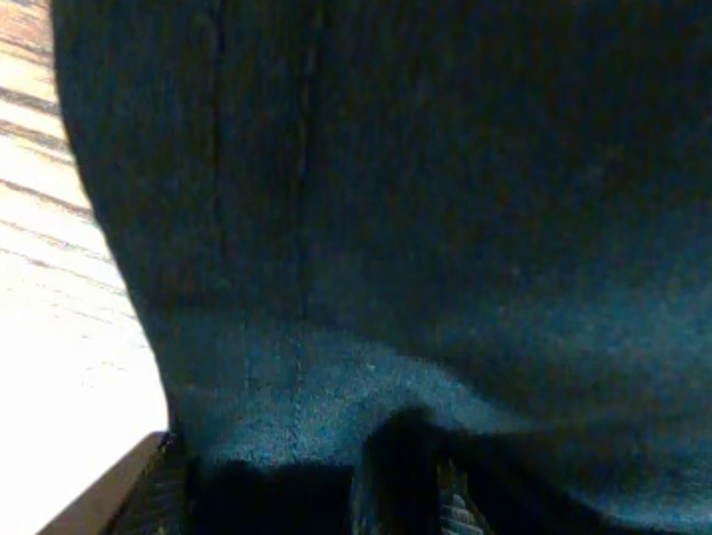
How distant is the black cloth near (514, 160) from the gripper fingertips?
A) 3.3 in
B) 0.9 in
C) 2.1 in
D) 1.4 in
C)
